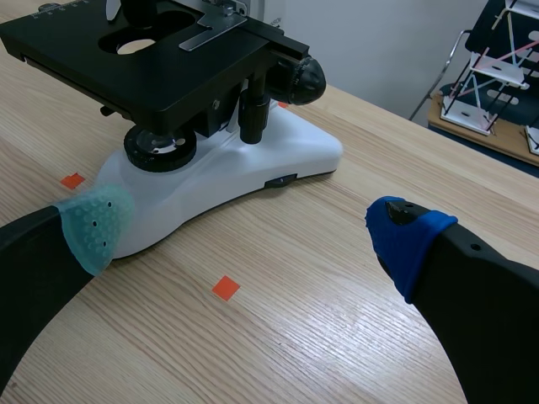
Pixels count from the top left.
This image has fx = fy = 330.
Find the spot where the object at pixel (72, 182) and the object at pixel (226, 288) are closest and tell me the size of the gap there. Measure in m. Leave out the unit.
0.196

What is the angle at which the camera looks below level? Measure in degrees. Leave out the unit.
52

